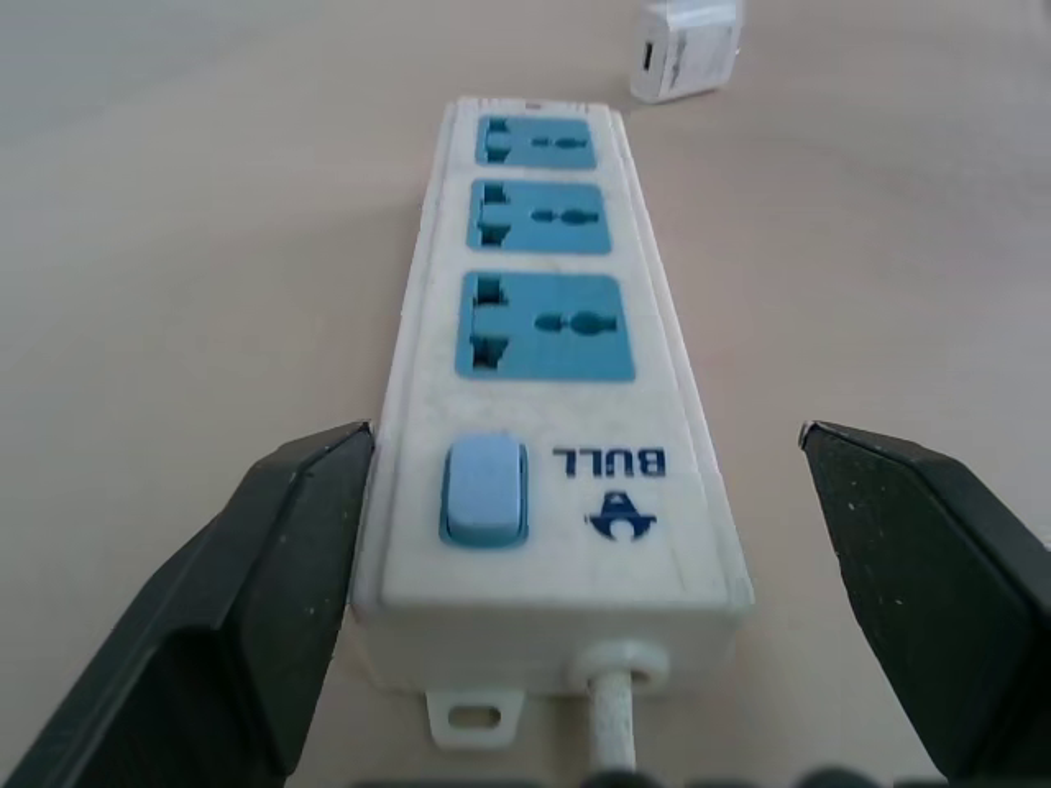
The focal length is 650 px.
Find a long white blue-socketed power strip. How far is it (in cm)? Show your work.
Position in the image: (555, 394)
Edges: (376, 450), (688, 363)
Span in pixels = √((688 − 376)² + (450 − 363)²) = 324 px
Actual span ≈ 5.7 cm
Depth = focal length × actual span ÷ span in pixels = 650 × 5.7 ÷ 324 = 11.4 cm
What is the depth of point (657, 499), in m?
0.10
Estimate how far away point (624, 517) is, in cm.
9.4
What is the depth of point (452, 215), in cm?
15.1
